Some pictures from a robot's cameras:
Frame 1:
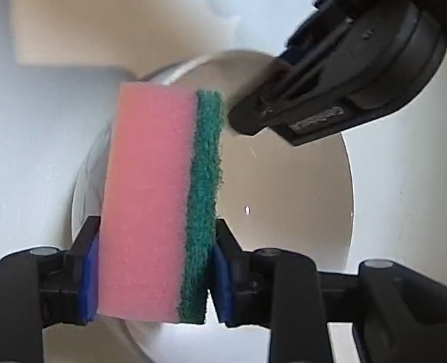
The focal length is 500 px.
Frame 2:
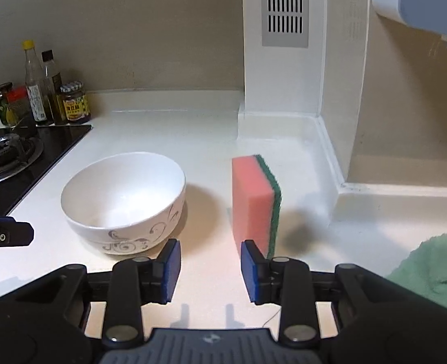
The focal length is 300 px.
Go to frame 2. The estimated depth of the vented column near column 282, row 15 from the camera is 454 millimetres.
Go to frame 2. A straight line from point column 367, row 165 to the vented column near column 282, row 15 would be 294 millimetres long.
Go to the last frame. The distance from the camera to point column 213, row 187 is 465 millimetres.
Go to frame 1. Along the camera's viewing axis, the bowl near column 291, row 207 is 291 millimetres out.
